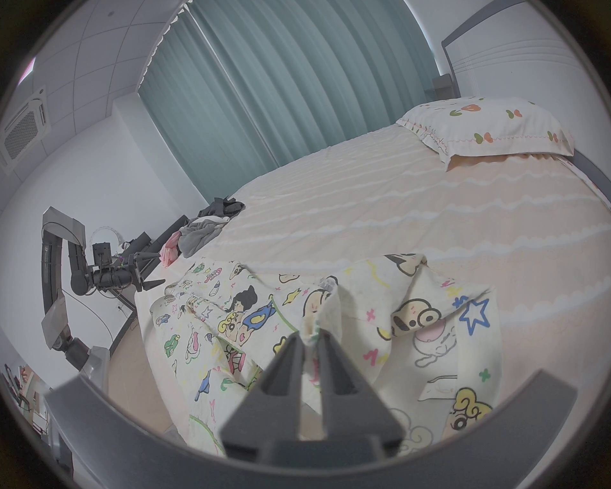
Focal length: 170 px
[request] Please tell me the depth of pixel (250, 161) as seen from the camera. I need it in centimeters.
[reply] 171.8 cm.
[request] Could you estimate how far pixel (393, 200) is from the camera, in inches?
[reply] 10.1 in.
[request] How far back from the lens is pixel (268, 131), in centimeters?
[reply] 143.2 cm.
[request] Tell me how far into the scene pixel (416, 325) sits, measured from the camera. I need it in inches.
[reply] 3.9 in.
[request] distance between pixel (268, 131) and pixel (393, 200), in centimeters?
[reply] 165.3 cm.
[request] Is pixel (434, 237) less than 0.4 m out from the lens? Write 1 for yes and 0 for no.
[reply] 1
